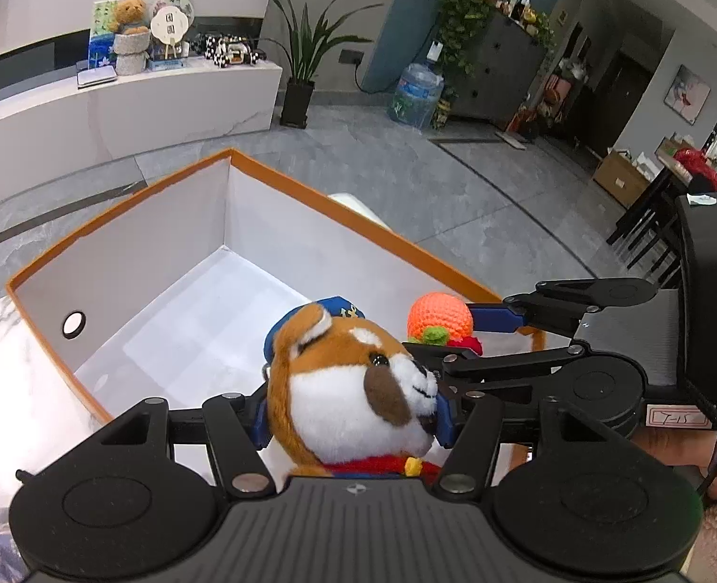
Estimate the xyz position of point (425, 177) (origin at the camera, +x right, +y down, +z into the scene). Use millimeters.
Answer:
(302, -515, 1528)

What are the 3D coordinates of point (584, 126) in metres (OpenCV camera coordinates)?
(3.608, -2.647, 4.338)

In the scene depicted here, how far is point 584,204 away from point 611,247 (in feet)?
1.830

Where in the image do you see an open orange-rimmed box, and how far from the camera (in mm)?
(118, 210), 181 mm

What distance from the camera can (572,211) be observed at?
2.053m

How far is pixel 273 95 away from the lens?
1.280 m

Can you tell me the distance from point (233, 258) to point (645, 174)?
4062 millimetres

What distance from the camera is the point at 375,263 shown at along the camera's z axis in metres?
0.268

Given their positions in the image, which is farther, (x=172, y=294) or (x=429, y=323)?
(x=172, y=294)

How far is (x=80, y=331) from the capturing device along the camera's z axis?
192 millimetres

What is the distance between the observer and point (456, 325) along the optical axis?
199 millimetres

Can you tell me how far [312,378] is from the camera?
0.342ft

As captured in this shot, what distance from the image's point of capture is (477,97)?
215.8 cm

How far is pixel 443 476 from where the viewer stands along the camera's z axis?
0.202 ft

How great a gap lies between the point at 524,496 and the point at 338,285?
259 millimetres

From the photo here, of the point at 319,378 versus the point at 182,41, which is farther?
the point at 182,41

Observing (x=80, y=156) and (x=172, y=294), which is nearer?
(x=172, y=294)

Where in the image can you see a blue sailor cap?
[280,327]

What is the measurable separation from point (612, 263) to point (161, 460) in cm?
232.4
